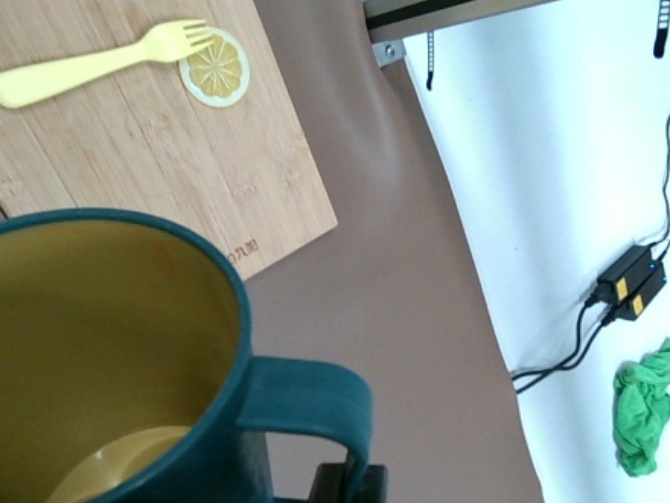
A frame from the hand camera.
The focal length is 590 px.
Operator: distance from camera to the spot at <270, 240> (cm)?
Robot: 53.5 cm
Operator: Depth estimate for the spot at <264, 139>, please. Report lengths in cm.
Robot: 52.0 cm
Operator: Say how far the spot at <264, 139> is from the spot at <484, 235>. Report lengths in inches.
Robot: 12.7 in
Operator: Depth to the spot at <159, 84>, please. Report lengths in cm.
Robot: 46.8 cm
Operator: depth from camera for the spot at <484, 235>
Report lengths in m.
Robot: 0.719 m
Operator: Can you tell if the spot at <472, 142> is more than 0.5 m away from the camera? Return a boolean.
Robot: True
